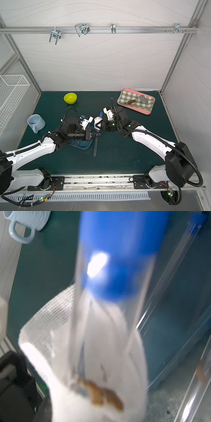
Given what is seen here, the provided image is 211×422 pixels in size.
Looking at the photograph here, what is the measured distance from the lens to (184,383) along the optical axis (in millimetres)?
268

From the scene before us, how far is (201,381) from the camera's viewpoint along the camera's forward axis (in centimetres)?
25.7

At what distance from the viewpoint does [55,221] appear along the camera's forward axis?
469 mm

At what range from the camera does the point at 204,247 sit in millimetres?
255

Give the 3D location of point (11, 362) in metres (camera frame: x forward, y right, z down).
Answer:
(0.129, -0.057, 0.026)

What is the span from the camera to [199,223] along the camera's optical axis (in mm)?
256

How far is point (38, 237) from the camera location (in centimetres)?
51.6

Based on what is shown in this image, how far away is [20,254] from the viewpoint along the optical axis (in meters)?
0.577

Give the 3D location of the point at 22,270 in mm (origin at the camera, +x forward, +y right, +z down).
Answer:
(565, -231, -118)

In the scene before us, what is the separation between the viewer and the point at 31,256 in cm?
53.4

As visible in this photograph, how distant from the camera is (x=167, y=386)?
0.919 ft
